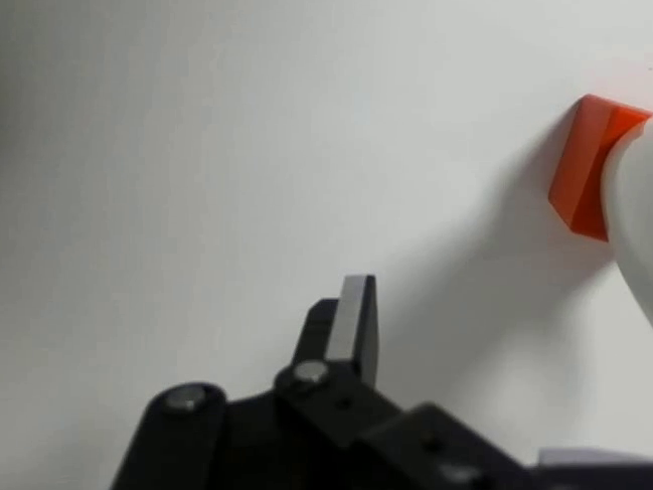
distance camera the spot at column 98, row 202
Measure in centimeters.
32.3
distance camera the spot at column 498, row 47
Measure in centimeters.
27.8
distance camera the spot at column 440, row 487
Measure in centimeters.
8.1
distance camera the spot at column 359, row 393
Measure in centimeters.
11.0
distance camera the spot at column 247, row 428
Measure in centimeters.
11.7
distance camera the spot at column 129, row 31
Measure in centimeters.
29.7
